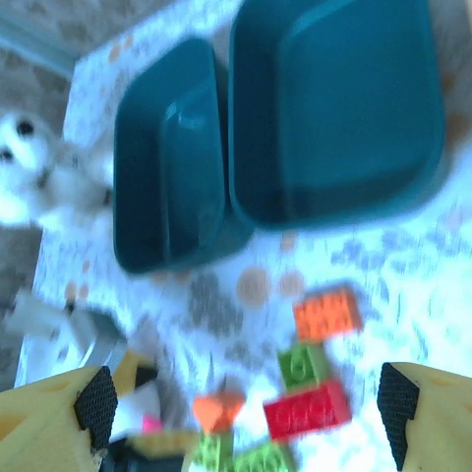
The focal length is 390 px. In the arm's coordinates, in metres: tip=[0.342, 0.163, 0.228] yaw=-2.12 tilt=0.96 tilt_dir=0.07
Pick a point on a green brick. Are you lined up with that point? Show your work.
Green brick: at (304, 366)
Going straight down, the gripper lands at: (453, 358)
Error right in the picture ≈ -0.101 m
Error up in the picture ≈ -0.004 m
Picture right, in the arm's axes = (cos(yaw), sin(yaw)) = (cos(-2.12), sin(-2.12)) = (-0.522, -0.853)
Picture up, in the arm's axes = (-sin(yaw), cos(yaw)) = (0.853, -0.522)
Move = error right · picture right + error up · picture up = -0.101 · (-0.522, -0.853) + (-0.004) · (0.853, -0.522) = (0.049, 0.088) m
Goal = tip + move = (0.342, 0.163) + (0.049, 0.088) = (0.391, 0.251) m
Length of the move = √(0.049² + 0.088²) = 0.101 m
Lined up (within 0.02 m)? 0.101 ≥ 0.02, so no
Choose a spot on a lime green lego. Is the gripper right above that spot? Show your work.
Lime green lego: at (266, 452)
Going straight down, the gripper lands at: (453, 358)
Error right in the picture ≈ -0.150 m
Error up in the picture ≈ -0.073 m
Picture right, in the arm's axes = (cos(yaw), sin(yaw)) = (cos(-2.12), sin(-2.12)) = (-0.522, -0.853)
Picture up, in the arm's axes = (-sin(yaw), cos(yaw)) = (0.853, -0.522)
Move = error right · picture right + error up · picture up = -0.150 · (-0.522, -0.853) + (-0.073) · (0.853, -0.522) = (0.016, 0.166) m
Goal = tip + move = (0.342, 0.163) + (0.016, 0.166) = (0.358, 0.329) m
Length of the move = √(0.016² + 0.166²) = 0.167 m
Lined up (within 0.02 m)? 0.167 ≥ 0.02, so no
